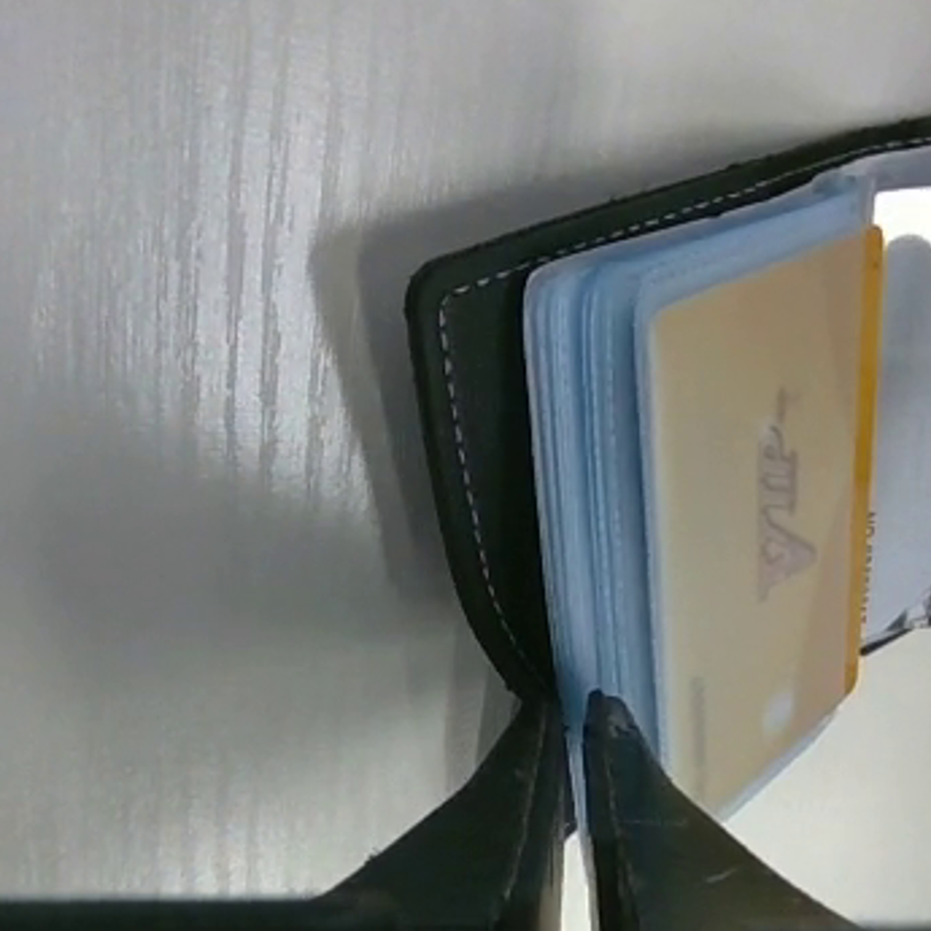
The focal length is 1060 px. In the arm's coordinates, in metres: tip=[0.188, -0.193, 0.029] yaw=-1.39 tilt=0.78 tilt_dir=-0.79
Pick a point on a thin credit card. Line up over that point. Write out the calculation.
Thin credit card: pixel (759, 368)
Going straight down, the gripper lands at: (505, 675)
Error right in the picture ≈ 0.028 m
Error up in the picture ≈ 0.047 m
Picture right, in the arm's axes = (cos(yaw), sin(yaw)) = (cos(-1.39), sin(-1.39)) = (0.180, -0.984)
Picture up, in the arm's axes = (-sin(yaw), cos(yaw)) = (0.984, 0.180)
Move = error right · picture right + error up · picture up = 0.028 · (0.180, -0.984) + 0.047 · (0.984, 0.180) = (0.051, -0.019) m
New position = tip + move = (0.188, -0.193) + (0.051, -0.019) = (0.239, -0.212) m
Distance to move = √(0.051² + (-0.019)²) = 0.054 m
Lined up before the move (within 0.02 m)? 0.054 ≥ 0.02, so no
